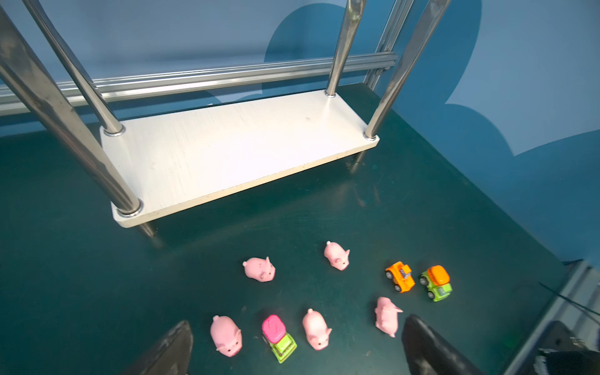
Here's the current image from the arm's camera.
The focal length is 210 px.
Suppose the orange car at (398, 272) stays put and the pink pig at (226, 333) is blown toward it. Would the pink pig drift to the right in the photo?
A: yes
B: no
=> A: yes
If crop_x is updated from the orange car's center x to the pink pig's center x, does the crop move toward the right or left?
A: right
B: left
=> B: left
